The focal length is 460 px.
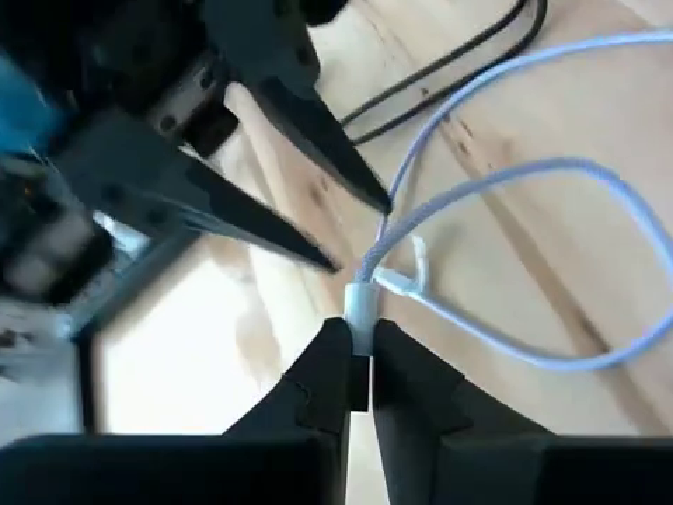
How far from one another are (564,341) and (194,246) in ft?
1.112

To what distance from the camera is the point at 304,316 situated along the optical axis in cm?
31.2

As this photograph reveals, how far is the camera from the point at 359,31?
1.073 ft

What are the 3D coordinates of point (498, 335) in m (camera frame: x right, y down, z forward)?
(0.077, 0.040, 0.219)

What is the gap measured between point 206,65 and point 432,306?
16.1cm

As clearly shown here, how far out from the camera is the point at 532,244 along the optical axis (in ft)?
0.709

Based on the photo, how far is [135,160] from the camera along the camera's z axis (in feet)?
0.442

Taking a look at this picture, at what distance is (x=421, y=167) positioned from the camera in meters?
0.268

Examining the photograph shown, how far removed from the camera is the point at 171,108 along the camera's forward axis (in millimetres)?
157

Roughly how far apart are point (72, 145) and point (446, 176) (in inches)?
7.32

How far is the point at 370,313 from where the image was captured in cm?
10.3

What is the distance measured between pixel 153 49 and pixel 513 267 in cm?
17.8

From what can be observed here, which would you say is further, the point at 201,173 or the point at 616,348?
the point at 616,348

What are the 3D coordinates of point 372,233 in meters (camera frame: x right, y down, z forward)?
(0.022, -0.012, 0.285)

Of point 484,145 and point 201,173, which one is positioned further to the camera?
point 484,145

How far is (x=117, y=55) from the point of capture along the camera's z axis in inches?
5.56

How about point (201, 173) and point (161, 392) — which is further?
point (161, 392)
